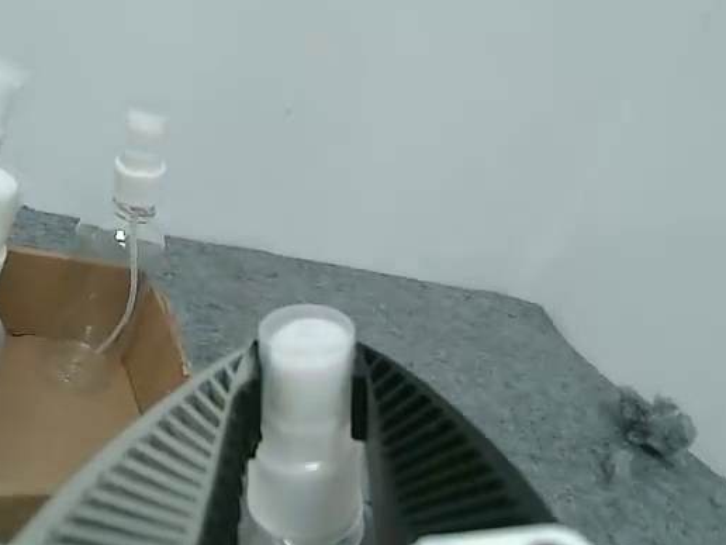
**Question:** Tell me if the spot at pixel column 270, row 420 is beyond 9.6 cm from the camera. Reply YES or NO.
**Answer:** YES

